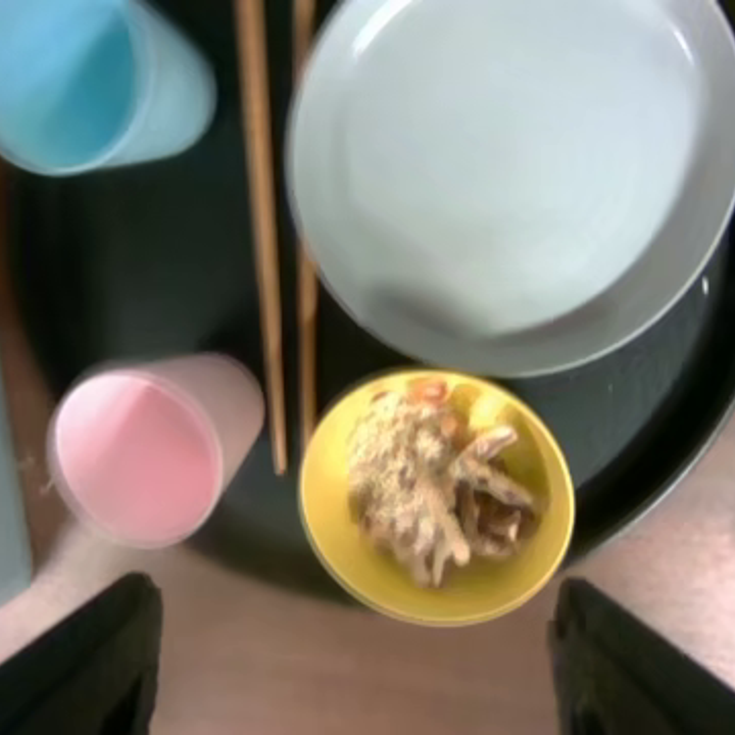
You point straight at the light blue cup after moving 4.5 in to the left and 2.6 in up.
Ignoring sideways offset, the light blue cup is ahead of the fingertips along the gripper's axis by 8.9 in.
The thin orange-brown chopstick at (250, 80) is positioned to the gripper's left.
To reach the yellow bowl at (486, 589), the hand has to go right.
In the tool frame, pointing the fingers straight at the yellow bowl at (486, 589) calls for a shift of 2.4 in to the right and 5.9 in down.
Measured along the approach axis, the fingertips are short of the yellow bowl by 6.5 in.
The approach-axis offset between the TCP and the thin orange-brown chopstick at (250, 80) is 10.5 in.
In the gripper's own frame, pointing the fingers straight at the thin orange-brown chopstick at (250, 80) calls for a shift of 2.0 in to the left and 2.5 in up.
